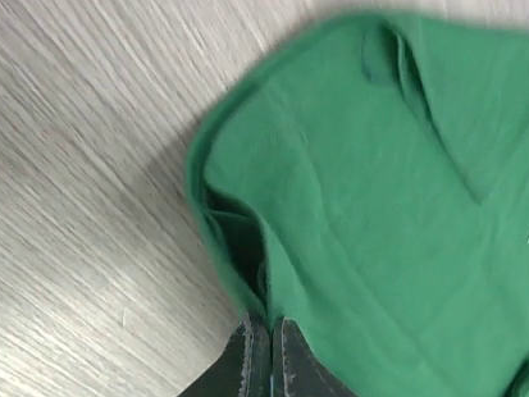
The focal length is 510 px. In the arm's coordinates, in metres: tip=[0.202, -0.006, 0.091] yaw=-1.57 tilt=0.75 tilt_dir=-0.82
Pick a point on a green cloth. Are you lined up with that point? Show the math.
Green cloth: pixel (391, 181)
Where the gripper would land if lowered straight down: (158, 248)
Gap right in the image ≈ 0.134 m
Gap up in the image ≈ 0.013 m
Image right, in the arm's axes = (cos(yaw), sin(yaw)) = (cos(-1.57), sin(-1.57)) = (0.001, -1.000)
Image up, in the arm's axes = (-sin(yaw), cos(yaw)) = (1.000, 0.001)
Move = gap right * image right + gap up * image up = 0.134 * (0.001, -1.000) + 0.013 * (1.000, 0.001) = (0.013, -0.134) m
New position = tip + move = (0.202, -0.006) + (0.013, -0.134) = (0.215, -0.140) m
Length of the move = sqrt(0.013^2 + (-0.134)^2) = 0.135 m
Lined up (within 0.02 m)? 0.135 >= 0.02, so no
